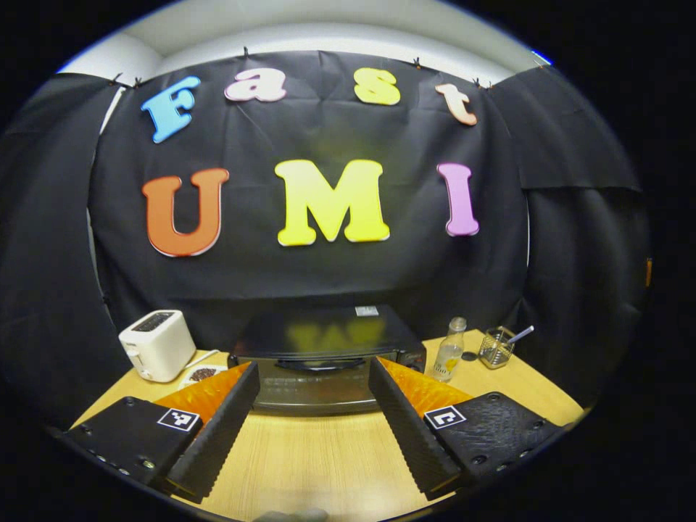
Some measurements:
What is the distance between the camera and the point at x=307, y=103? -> Roughly 24.0 inches.
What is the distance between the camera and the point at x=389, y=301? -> Roughly 28.5 inches.
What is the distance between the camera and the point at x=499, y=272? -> Roughly 31.6 inches.
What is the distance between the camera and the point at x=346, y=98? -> Roughly 25.0 inches.
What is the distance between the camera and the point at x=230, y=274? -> Roughly 24.3 inches.
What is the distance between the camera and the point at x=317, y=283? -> Roughly 26.7 inches.
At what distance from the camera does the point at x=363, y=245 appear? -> Roughly 27.5 inches.
